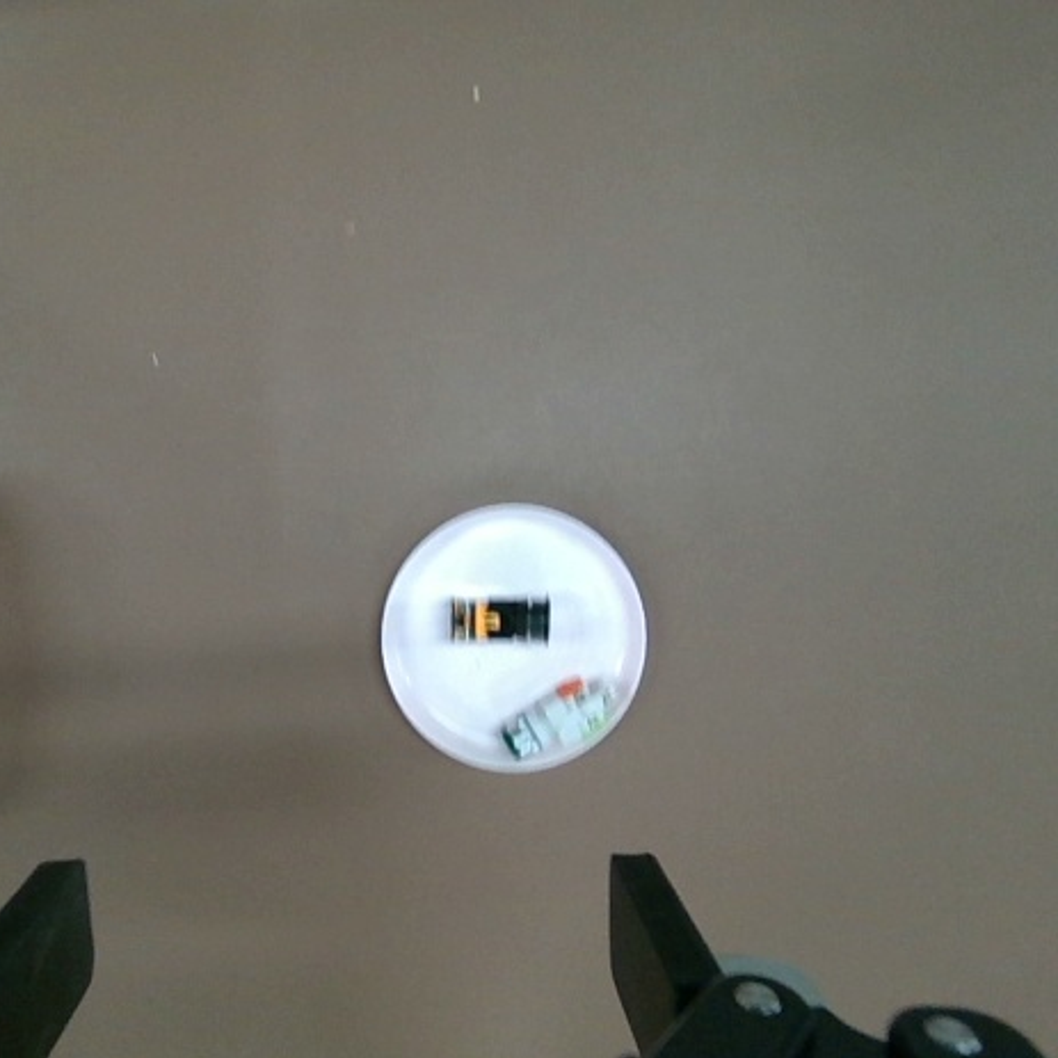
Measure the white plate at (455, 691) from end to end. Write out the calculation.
Actual size ≈ 18.6 cm
Endpoints: (514, 506), (514, 771)
Apparent size = 771 − 506 = 265 px
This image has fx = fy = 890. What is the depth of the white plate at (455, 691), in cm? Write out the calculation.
Distance = focal length × actual size ÷ apparent size = 890 × 18.6 ÷ 265 = 62.5 cm
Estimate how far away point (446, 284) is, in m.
0.63
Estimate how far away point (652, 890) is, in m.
0.13
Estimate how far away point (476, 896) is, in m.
0.65
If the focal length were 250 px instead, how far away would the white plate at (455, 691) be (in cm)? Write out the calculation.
Distance = focal length × actual size ÷ apparent size = 250 × 18.6 ÷ 265 = 17.5 cm
